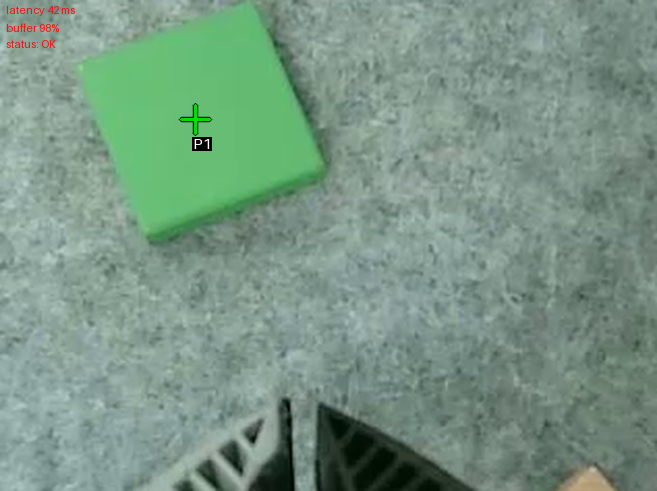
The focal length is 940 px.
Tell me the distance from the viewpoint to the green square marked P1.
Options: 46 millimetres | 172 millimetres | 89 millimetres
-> 172 millimetres
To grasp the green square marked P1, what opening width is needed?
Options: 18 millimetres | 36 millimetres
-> 36 millimetres
